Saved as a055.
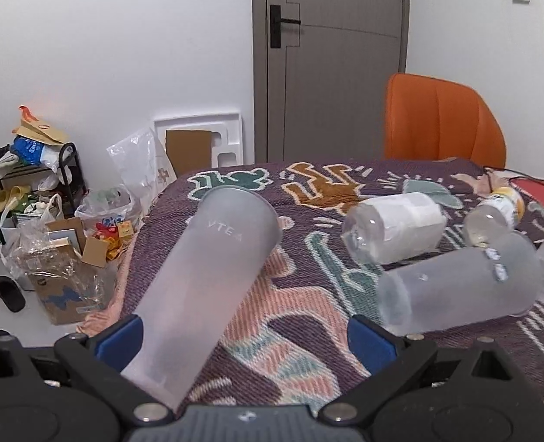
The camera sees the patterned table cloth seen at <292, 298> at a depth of 0.283 meters.
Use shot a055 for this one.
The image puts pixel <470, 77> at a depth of 1.153 meters.
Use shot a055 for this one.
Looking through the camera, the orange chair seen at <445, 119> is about 0.837 meters away.
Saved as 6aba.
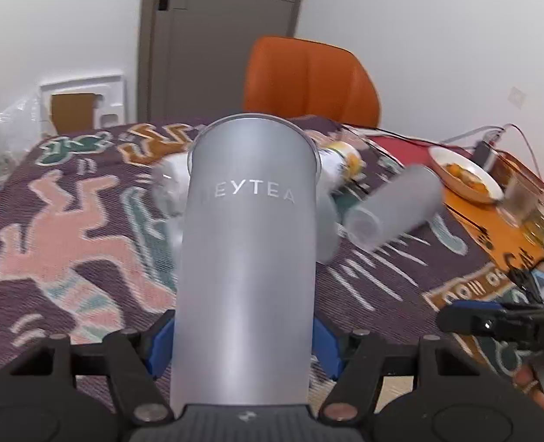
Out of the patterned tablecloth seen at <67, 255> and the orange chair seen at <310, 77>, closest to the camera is the patterned tablecloth.
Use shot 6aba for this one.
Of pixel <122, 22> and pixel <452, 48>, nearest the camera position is pixel <452, 48>.
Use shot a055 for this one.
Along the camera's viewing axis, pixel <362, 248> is 0.311 meters out.
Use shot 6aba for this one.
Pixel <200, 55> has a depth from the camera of 1.565 meters.
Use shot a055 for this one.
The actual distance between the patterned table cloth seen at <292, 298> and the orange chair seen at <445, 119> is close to 0.837 meters.
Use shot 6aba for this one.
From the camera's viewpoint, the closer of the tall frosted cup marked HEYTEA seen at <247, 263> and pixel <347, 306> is the tall frosted cup marked HEYTEA seen at <247, 263>.
